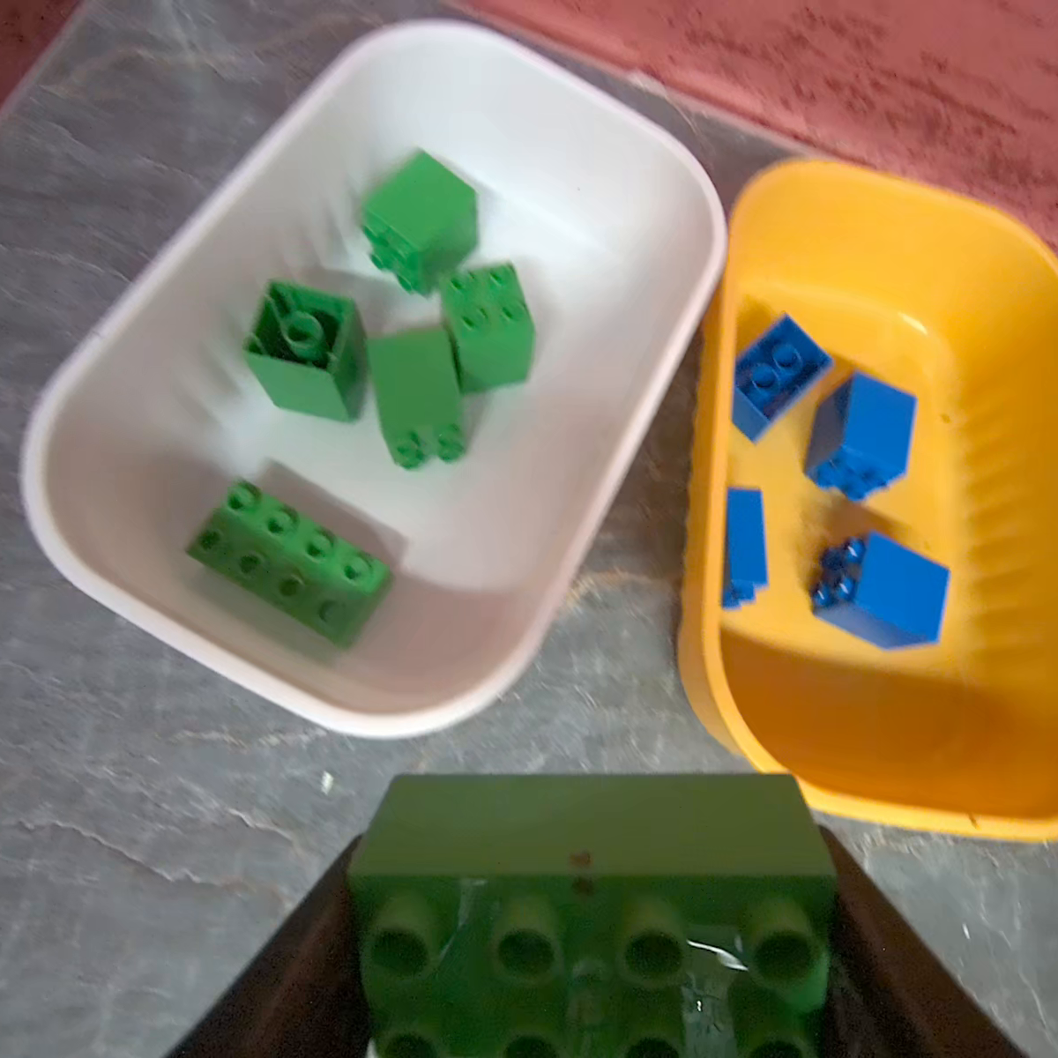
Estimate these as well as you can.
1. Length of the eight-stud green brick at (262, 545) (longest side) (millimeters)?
~67 millimeters
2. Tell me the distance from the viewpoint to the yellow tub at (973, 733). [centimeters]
~25.8 centimeters
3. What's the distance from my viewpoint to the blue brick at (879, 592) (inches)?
~9.5 inches
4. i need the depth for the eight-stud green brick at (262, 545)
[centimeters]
~21.7 centimeters
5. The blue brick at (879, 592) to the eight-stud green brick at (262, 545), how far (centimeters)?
~23.8 centimeters
